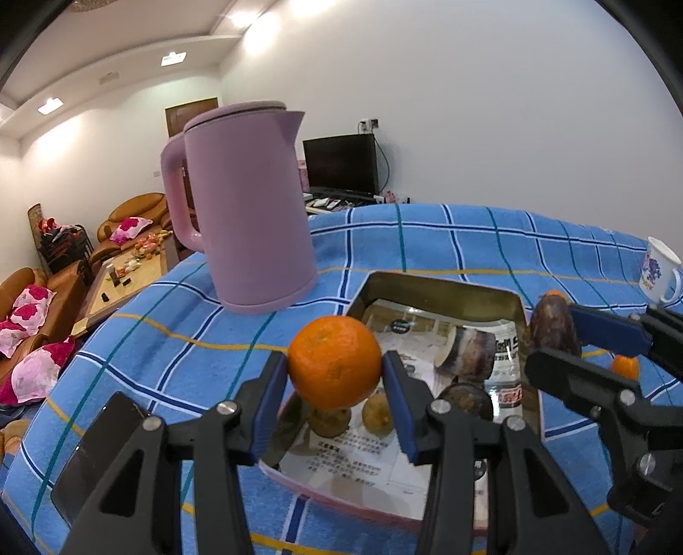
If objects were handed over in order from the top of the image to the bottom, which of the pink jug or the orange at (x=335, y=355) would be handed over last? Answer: the orange
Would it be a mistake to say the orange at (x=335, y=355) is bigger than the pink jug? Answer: yes
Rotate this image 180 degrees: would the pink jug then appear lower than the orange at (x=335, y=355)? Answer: yes
